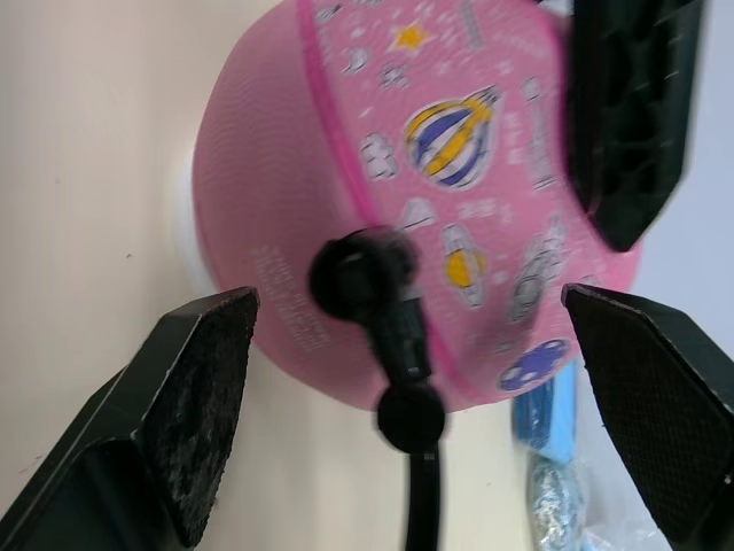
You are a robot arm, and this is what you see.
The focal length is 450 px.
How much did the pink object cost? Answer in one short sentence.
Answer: The photo doesn't show what the pink object cost, so I can't tell.
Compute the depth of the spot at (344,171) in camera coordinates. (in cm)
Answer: 10.1
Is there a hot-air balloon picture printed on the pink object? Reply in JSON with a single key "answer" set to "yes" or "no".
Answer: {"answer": "yes"}
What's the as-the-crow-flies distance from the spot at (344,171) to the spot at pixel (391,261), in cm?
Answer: 2.8
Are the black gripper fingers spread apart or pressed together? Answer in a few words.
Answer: Spread apart.
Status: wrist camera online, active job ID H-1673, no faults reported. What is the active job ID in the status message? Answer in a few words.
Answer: H-1673
